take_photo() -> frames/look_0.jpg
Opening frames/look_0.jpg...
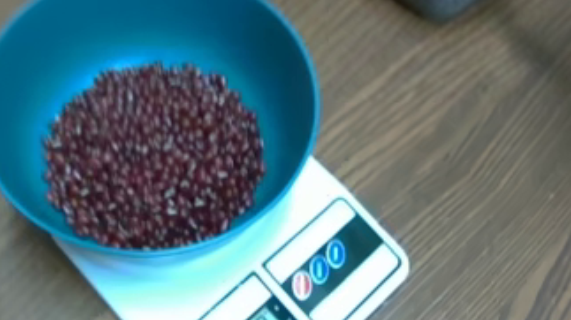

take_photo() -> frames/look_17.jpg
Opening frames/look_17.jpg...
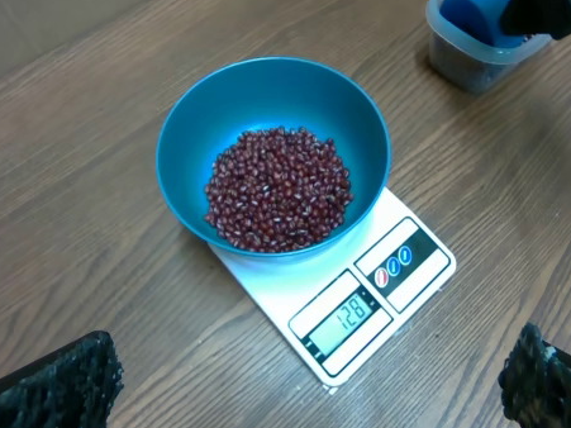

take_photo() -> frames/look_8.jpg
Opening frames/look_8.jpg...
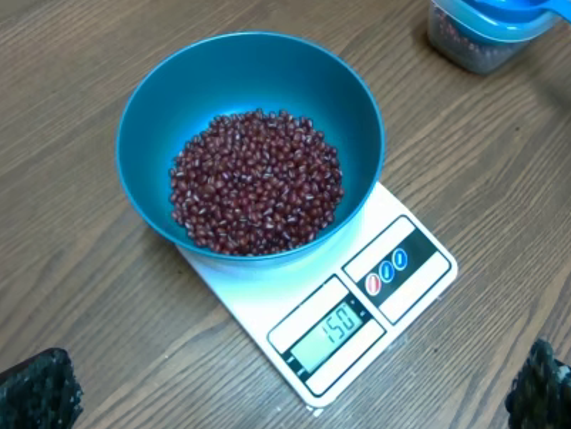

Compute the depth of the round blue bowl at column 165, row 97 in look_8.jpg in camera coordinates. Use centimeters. 32.8
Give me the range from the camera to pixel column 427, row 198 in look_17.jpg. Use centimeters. 38.5
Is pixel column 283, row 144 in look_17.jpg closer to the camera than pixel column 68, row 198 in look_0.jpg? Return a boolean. false
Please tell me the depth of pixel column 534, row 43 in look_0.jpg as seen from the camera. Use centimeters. 46.8
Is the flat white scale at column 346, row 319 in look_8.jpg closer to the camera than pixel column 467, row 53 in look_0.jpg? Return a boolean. true
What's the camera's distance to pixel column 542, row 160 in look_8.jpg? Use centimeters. 40.0
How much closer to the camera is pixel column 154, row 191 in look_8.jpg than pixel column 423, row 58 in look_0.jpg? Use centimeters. 12.5
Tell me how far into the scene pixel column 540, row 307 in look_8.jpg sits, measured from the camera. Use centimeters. 34.6
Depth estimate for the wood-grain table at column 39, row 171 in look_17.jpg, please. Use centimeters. 42.1
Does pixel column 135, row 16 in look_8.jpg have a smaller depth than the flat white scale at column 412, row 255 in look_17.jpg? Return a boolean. false
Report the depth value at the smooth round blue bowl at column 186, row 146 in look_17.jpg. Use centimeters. 33.1
